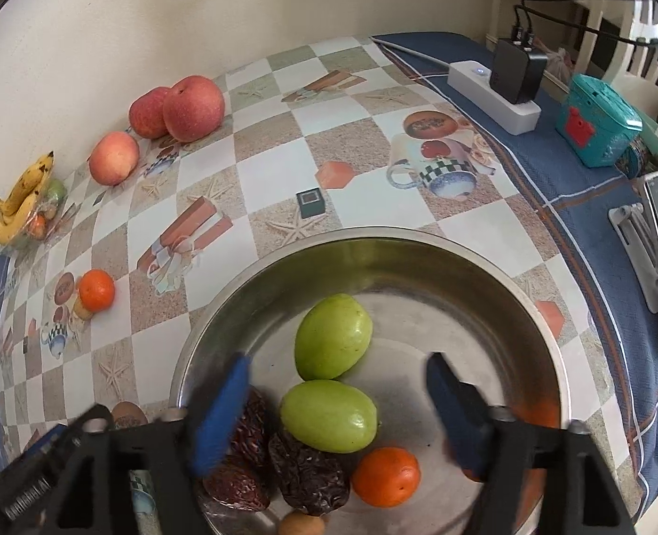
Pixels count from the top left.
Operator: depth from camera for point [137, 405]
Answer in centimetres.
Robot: 17.2 cm
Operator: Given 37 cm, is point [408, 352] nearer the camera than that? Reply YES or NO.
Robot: YES
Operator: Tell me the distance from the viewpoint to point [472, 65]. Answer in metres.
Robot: 0.247 m
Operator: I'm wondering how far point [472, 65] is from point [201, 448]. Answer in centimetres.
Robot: 40.0 cm
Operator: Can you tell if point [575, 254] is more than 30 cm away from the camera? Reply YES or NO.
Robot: NO
